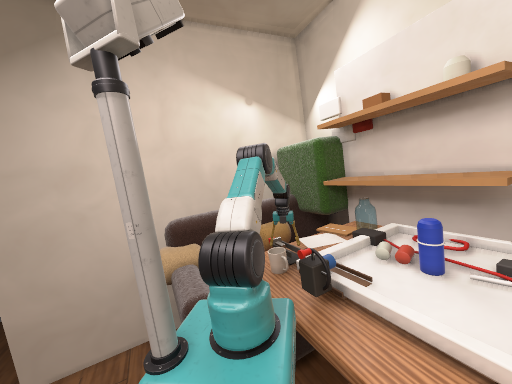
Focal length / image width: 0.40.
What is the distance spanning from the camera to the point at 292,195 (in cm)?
200.4

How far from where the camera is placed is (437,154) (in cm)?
118.7

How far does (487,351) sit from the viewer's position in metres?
0.41

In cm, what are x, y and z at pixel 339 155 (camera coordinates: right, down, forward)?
(65.7, -28.7, 171.9)

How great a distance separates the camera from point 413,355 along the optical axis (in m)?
0.49

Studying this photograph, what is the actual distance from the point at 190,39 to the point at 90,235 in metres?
1.68

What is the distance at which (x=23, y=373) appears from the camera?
138.3cm

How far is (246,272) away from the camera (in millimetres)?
422

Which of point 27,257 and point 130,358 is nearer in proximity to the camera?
point 27,257

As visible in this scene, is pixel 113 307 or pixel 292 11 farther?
pixel 292 11

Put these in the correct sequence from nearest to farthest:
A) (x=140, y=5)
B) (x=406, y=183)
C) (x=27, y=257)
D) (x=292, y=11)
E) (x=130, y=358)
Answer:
(x=140, y=5), (x=406, y=183), (x=27, y=257), (x=130, y=358), (x=292, y=11)

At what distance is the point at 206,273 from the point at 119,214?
4.745 feet

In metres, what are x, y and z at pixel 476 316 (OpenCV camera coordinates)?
(0.555, 0.313, 0.549)

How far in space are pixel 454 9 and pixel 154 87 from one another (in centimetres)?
182.5

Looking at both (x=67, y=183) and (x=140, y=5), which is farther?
(x=67, y=183)

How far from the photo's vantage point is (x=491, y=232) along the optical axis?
1051 mm

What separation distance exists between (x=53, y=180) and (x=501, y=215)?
249.3cm

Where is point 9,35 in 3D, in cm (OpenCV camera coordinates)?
(-147.7, -93.8, 130.9)

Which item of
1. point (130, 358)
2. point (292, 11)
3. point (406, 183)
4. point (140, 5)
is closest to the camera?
point (140, 5)

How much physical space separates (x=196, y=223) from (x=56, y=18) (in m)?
1.60

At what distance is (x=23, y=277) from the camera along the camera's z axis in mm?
1369

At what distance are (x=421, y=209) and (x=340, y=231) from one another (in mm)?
501

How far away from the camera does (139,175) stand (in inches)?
16.36
